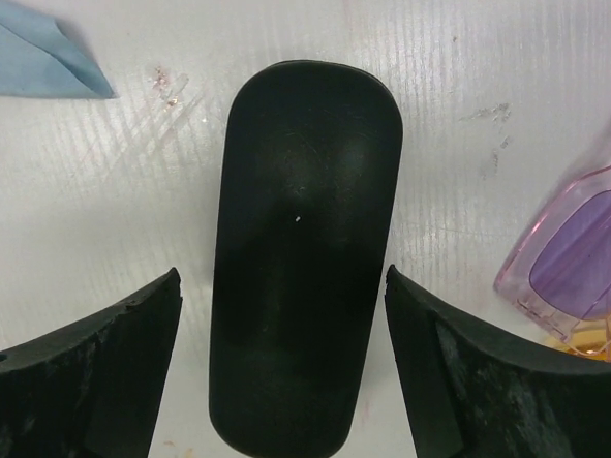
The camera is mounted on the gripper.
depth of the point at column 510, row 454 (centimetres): 7
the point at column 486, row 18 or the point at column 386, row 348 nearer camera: point at column 486, row 18
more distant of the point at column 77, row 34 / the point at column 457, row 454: point at column 77, row 34
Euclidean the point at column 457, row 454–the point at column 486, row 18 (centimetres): 15
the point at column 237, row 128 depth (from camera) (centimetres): 14
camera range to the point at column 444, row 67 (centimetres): 15
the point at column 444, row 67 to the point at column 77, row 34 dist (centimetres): 14
